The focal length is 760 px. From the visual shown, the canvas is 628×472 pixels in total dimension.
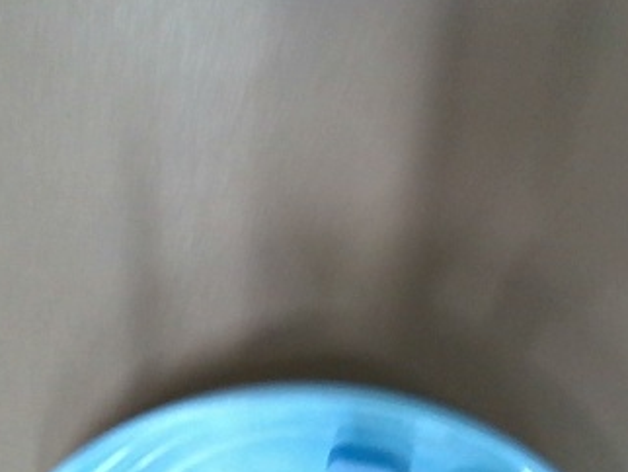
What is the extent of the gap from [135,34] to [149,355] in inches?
3.29

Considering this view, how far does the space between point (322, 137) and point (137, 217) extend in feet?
0.17

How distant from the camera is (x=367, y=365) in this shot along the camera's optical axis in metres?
0.21

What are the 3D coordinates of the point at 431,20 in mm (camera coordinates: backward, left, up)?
(-179, -27, 49)

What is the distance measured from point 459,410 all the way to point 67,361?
0.364 ft

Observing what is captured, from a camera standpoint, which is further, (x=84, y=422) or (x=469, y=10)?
(x=84, y=422)

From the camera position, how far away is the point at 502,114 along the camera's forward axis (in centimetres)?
18.3

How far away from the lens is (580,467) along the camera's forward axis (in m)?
0.21

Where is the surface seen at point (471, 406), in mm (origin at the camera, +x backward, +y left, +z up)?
(-208, -45, -49)

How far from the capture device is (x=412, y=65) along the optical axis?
0.597 feet

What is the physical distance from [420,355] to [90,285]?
0.09 metres

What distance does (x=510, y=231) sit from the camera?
192 millimetres

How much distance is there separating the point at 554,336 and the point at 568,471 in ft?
0.15

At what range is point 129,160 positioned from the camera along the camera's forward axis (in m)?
0.20

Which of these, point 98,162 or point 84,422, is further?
point 84,422

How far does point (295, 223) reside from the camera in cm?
19.7

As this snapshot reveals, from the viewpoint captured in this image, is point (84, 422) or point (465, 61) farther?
point (84, 422)

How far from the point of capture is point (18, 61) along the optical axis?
191 mm

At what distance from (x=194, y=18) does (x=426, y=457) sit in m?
0.13

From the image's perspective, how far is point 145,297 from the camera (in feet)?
0.68

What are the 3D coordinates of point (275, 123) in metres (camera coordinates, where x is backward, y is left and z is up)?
(-0.189, 0.009, 0.026)
